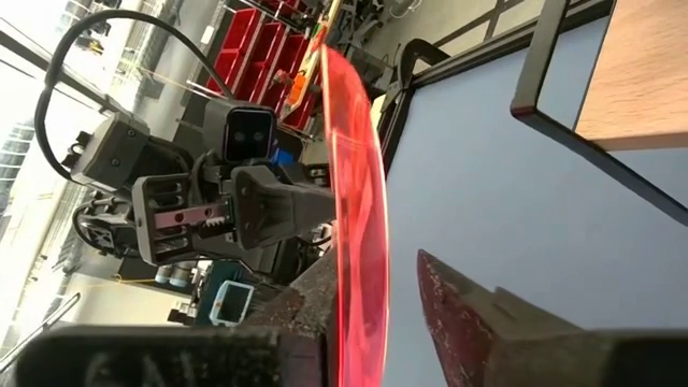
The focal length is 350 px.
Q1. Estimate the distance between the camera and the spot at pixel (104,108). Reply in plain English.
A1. The estimated depth of the spot at pixel (104,108) from the camera is 3.43 m.

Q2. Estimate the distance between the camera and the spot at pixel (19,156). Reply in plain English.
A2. The estimated depth of the spot at pixel (19,156) from the camera is 2.97 m.

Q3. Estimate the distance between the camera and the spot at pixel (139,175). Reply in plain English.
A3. The estimated depth of the spot at pixel (139,175) from the camera is 0.28 m.

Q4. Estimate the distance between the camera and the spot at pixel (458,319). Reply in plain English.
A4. The estimated depth of the spot at pixel (458,319) from the camera is 0.07 m.

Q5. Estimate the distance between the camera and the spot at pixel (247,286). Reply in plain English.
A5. The estimated depth of the spot at pixel (247,286) from the camera is 2.54 m.

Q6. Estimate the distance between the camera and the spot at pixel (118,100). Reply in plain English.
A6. The estimated depth of the spot at pixel (118,100) from the camera is 3.61 m.

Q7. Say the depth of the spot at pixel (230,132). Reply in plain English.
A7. The estimated depth of the spot at pixel (230,132) from the camera is 0.27 m.

